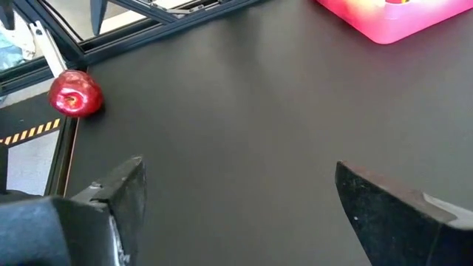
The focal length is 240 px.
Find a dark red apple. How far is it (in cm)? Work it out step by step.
Position in the image: (76, 97)
Edge pixels: (59, 111), (91, 79)
Size in the image = √((91 - 59)² + (111 - 79)²) = 45 px
Actual size ≈ 7.0 cm
Depth = focal length × actual size / size in the image = 240 × 7.0 / 45 = 37.3 cm
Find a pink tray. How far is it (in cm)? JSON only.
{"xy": [386, 21], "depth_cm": 33.5}
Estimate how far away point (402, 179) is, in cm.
24.6
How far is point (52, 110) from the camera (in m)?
0.449
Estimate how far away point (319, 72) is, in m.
0.360
